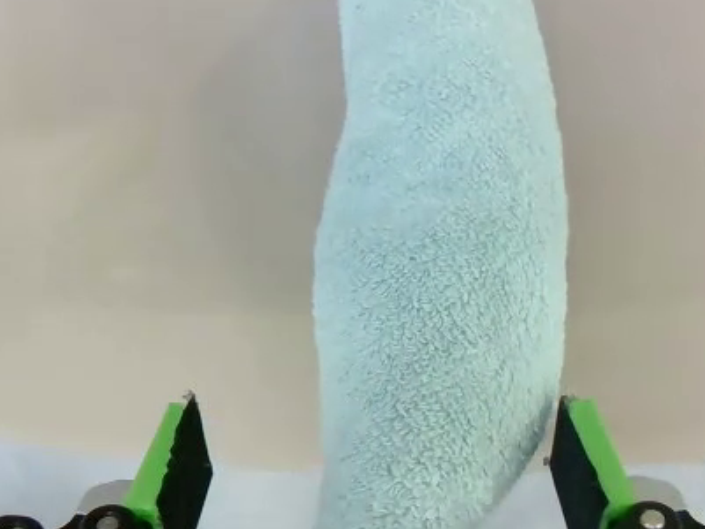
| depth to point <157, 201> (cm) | 30.1 |
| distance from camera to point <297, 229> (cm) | 29.1 |
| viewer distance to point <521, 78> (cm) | 17.8 |
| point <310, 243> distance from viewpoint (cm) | 29.1 |
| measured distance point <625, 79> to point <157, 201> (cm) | 22.3 |
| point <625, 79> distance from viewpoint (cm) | 24.7 |
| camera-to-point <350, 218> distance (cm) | 16.3 |
